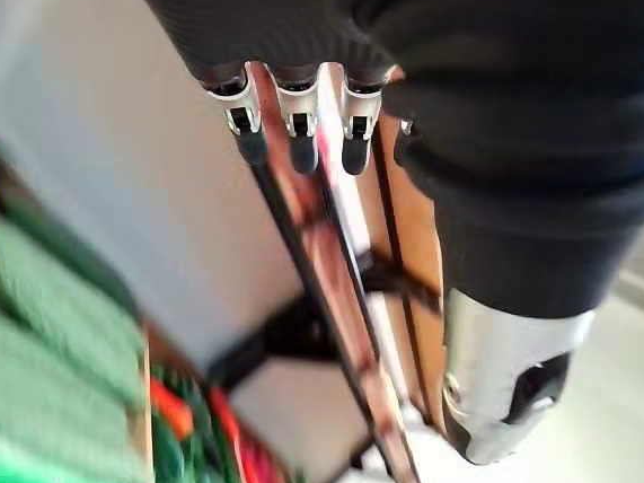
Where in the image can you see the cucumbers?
(37, 322)

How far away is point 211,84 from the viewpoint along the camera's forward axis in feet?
0.390

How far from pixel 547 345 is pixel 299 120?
0.478 feet

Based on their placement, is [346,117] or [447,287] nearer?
[447,287]

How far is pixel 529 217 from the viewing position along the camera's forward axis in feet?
0.175

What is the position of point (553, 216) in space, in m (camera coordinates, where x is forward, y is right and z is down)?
(0.052, 0.036, -0.004)

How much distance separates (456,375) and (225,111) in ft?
0.436

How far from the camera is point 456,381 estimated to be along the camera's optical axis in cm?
8.4

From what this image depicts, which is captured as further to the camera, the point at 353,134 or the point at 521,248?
the point at 353,134

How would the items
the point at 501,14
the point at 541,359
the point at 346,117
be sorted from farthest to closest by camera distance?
the point at 346,117 → the point at 541,359 → the point at 501,14

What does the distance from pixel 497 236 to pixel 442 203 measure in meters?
0.011

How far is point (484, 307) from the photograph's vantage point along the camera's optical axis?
6.9 centimetres

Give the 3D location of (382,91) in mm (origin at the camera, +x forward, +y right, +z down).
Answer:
(71, 13, -31)

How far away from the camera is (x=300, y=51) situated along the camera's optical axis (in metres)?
0.079

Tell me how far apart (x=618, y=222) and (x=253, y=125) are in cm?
14.8

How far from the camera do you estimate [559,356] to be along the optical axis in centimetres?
6.9

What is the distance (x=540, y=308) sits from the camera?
6.4 centimetres

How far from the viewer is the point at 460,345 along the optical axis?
0.078 metres
